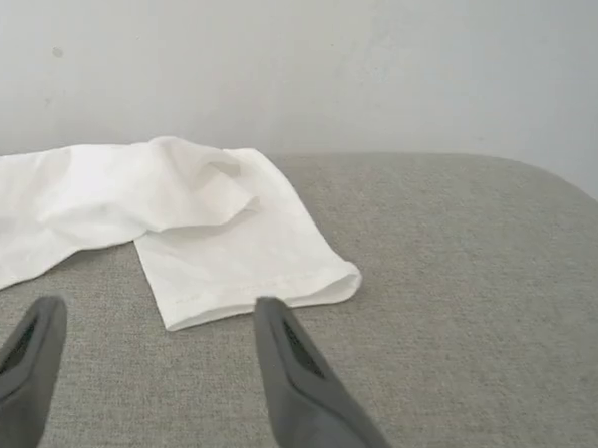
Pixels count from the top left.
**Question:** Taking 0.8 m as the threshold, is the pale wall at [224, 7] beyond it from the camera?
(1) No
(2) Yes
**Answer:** (1)

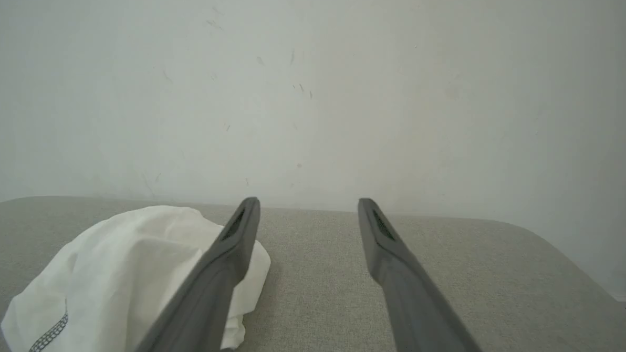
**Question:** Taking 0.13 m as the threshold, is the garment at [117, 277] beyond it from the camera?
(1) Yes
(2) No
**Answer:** (1)

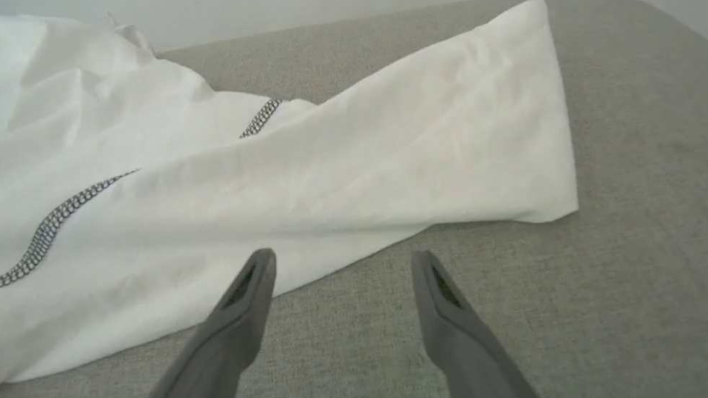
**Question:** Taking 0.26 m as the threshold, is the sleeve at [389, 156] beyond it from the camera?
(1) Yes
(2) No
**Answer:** (2)

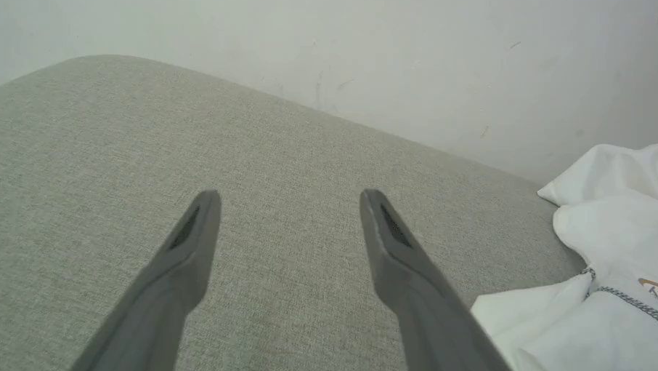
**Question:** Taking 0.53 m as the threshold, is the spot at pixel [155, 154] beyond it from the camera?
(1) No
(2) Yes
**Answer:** (1)

